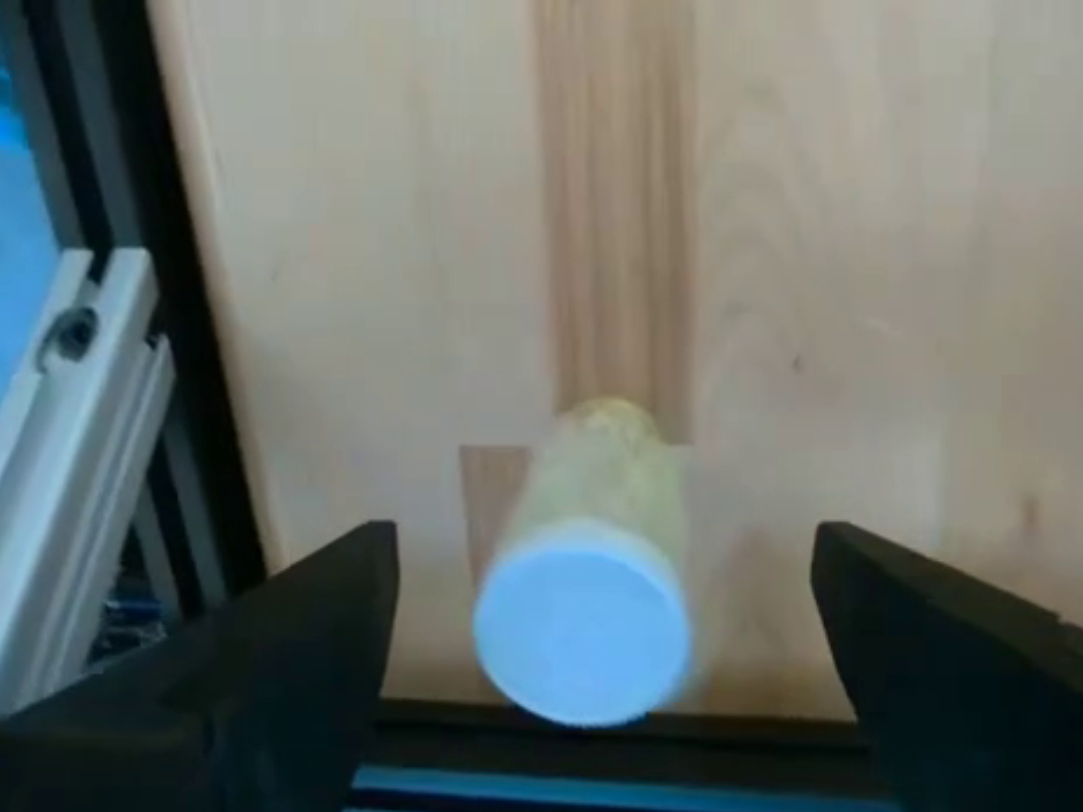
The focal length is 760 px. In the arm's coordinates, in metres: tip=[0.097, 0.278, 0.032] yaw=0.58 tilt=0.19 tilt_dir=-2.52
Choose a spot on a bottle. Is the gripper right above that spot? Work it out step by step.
Bottle: pixel (588, 595)
Where the gripper would land: (622, 545)
Gap right in the picture ≈ -0.002 m
Gap up in the picture ≈ 0.005 m (measured parallel to the ground, though from here the point appears below the landing spot)
Picture right, in the arm's axes = (cos(yaw), sin(yaw)) = (cos(0.58), sin(0.58)) = (0.836, 0.548)
Picture up, in the arm's axes = (-sin(yaw), cos(yaw)) = (-0.548, 0.836)
Move = gap right × picture right + gap up × picture up = -0.002 × (0.836, 0.548) + 0.005 × (-0.548, 0.836) = (-0.004, 0.003) m
New position = tip + move = (0.097, 0.278) + (-0.004, 0.003) = (0.093, 0.281) m
Length of the move = √((-0.004)² + 0.003²) = 0.005 m
Lined up (within 0.02 m)? 0.005 < 0.02, so yes
